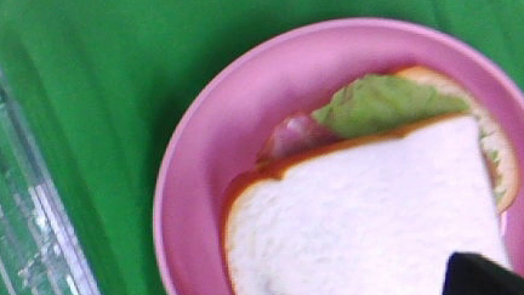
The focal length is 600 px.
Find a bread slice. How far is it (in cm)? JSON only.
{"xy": [343, 233], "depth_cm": 28.5}
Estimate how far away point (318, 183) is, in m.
0.284
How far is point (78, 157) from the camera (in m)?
0.323
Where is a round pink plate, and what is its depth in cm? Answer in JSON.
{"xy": [292, 73], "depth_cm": 31.8}
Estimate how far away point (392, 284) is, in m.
0.289
